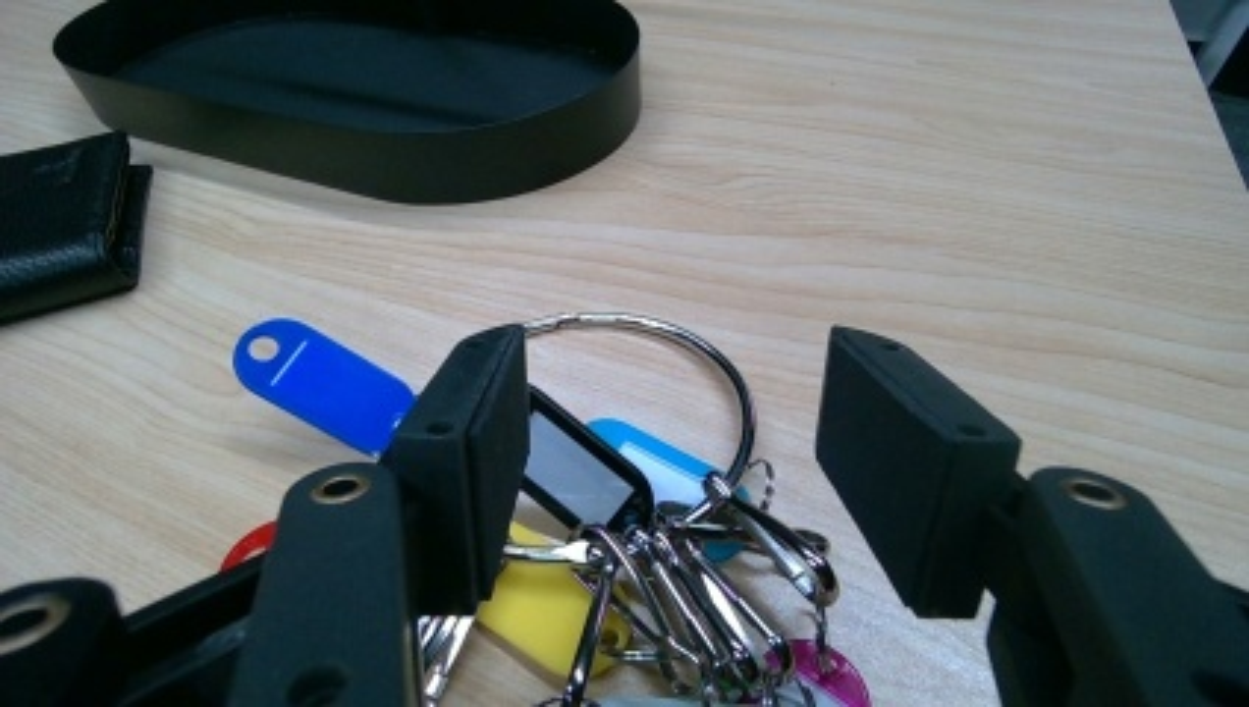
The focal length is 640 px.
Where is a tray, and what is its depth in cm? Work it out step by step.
Location: (366, 89)
Endpoints: (86, 101), (640, 101)
Size in the image = 640 - 86 = 554 px
Real size ~ 24.4 cm
Distance = focal length * real size / size in the image = 640 * 24.4 / 554 = 28.2 cm
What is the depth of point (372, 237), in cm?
22.9
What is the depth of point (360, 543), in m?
0.06
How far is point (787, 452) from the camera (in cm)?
16.0
